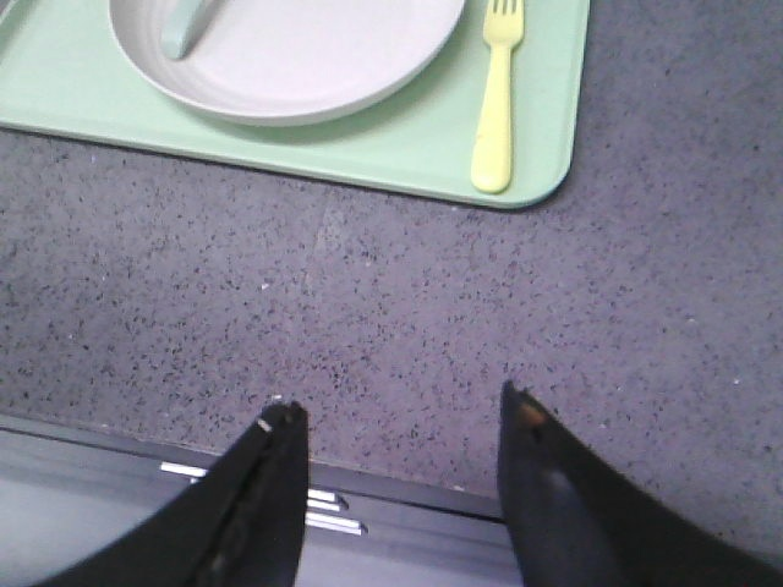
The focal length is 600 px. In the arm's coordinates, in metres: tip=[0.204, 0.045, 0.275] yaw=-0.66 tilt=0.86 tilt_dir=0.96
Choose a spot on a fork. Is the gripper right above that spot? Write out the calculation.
Fork: pixel (504, 21)
Going straight down, the gripper lands at: (427, 535)
Gap right in the image ≈ 0.065 m
Gap up in the image ≈ 0.308 m
Image right, in the arm's axes = (cos(yaw), sin(yaw)) = (cos(-0.66), sin(-0.66)) = (0.790, -0.613)
Image up, in the arm's axes = (-sin(yaw), cos(yaw)) = (0.613, 0.790)
Move = gap right * image right + gap up * image up = 0.065 * (0.790, -0.613) + 0.308 * (0.613, 0.790) = (0.240, 0.203) m
New position = tip + move = (0.204, 0.045) + (0.240, 0.203) = (0.444, 0.248) m
Distance to move = sqrt(0.240^2 + 0.203^2) = 0.314 m
Lined up (within 0.02 m)? 0.314 >= 0.02, so no
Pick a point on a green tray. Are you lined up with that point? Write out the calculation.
Green tray: pixel (69, 84)
Going straight down, the gripper lands at: (427, 535)
Gap right in the image ≈ -0.216 m
Gap up in the image ≈ 0.272 m
Image right, in the arm's axes = (cos(yaw), sin(yaw)) = (cos(-0.66), sin(-0.66)) = (0.790, -0.613)
Image up, in the arm's axes = (-sin(yaw), cos(yaw)) = (0.613, 0.790)
Move = gap right * image right + gap up * image up = -0.216 * (0.790, -0.613) + 0.272 * (0.613, 0.790) = (-0.004, 0.347) m
New position = tip + move = (0.204, 0.045) + (-0.004, 0.347) = (0.200, 0.392) m
Distance to move = sqrt((-0.004)^2 + 0.347^2) = 0.347 m
Lined up (within 0.02 m)? 0.347 >= 0.02, so no
